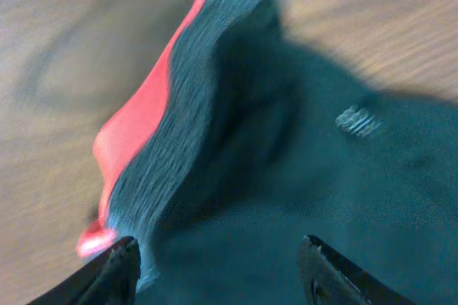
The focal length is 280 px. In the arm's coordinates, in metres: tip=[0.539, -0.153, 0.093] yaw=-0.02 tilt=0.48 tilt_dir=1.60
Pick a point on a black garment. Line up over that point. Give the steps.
Black garment: pixel (377, 186)
Spot straight below the gripper: (221, 205)
Gap right in the picture ≈ 0.105 m
Gap up in the picture ≈ 0.014 m
Picture right, in the arm's axes = (cos(yaw), sin(yaw)) = (cos(-0.02), sin(-0.02)) = (1.000, -0.020)
Picture up, in the arm's axes = (-sin(yaw), cos(yaw)) = (0.020, 1.000)
Move = gap right * picture right + gap up * picture up = 0.105 * (1.000, -0.020) + 0.014 * (0.020, 1.000) = (0.105, 0.012) m
Target = tip + move = (0.539, -0.153) + (0.105, 0.012) = (0.644, -0.141) m
Length of the move = sqrt(0.105^2 + 0.012^2) = 0.106 m
Already lined up (within 0.02 m)? 0.106 >= 0.02, so no
